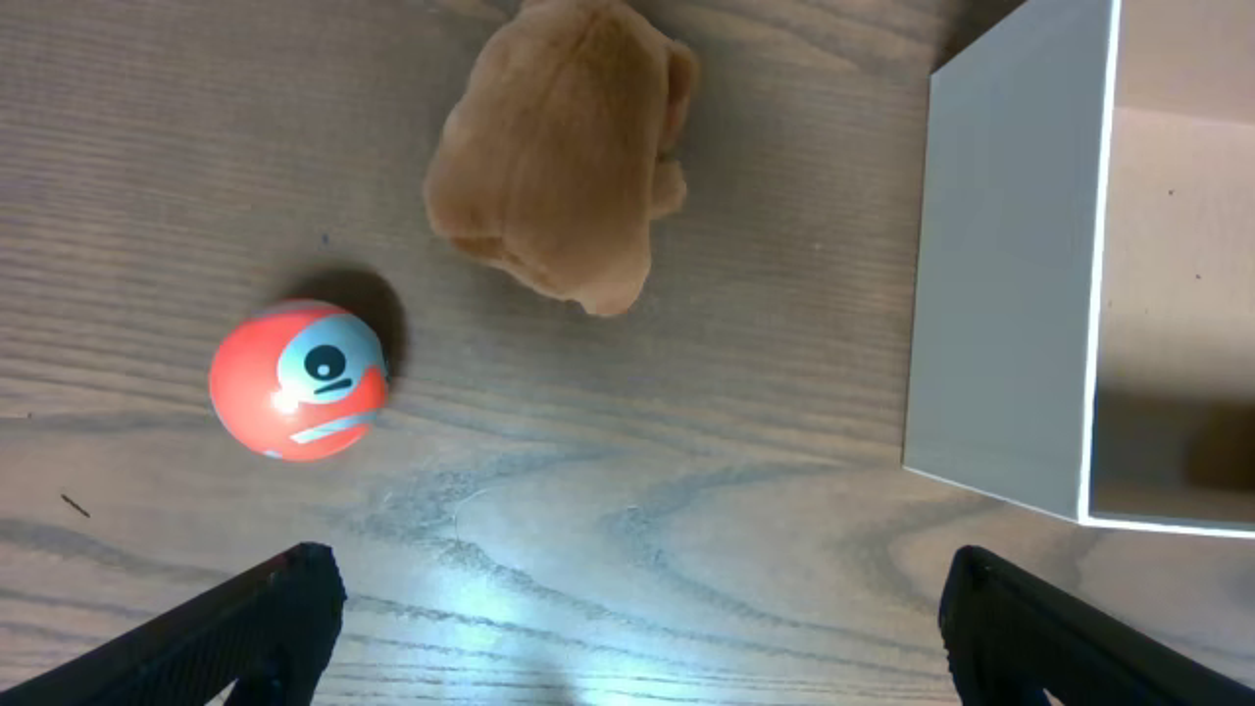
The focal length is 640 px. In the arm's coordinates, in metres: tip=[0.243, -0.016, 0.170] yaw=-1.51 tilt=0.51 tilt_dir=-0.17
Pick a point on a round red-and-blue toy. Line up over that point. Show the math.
Round red-and-blue toy: pixel (299, 371)
Where the gripper would land: (578, 445)
Offset right in the picture ≈ -0.096 m
Offset up in the picture ≈ 0.031 m
Picture right, in the arm's axes = (cos(yaw), sin(yaw)) = (cos(-1.51), sin(-1.51)) = (0.061, -0.998)
Picture up, in the arm's axes = (-sin(yaw), cos(yaw)) = (0.998, 0.061)
Move = offset right × picture right + offset up × picture up = -0.096 × (0.061, -0.998) + 0.031 × (0.998, 0.061) = (0.025, 0.098) m
Target = tip + move = (0.243, -0.016) + (0.025, 0.098) = (0.268, 0.082) m
Length of the move = √(0.025² + 0.098²) = 0.101 m
Lined up already (within 0.02 m)? 0.101 ≥ 0.02, so no
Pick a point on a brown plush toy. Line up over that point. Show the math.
Brown plush toy: pixel (555, 177)
Where the gripper would land: (578, 445)
Offset right in the picture ≈ -0.011 m
Offset up in the picture ≈ 0.094 m
Picture right, in the arm's axes = (cos(yaw), sin(yaw)) = (cos(-1.51), sin(-1.51)) = (0.061, -0.998)
Picture up, in the arm's axes = (-sin(yaw), cos(yaw)) = (0.998, 0.061)
Move = offset right × picture right + offset up × picture up = -0.011 × (0.061, -0.998) + 0.094 × (0.998, 0.061) = (0.093, 0.017) m
Target = tip + move = (0.243, -0.016) + (0.093, 0.017) = (0.336, 0.001) m
Length of the move = √(0.093² + 0.017²) = 0.095 m
Lined up already (within 0.02 m)? 0.095 ≥ 0.02, so no
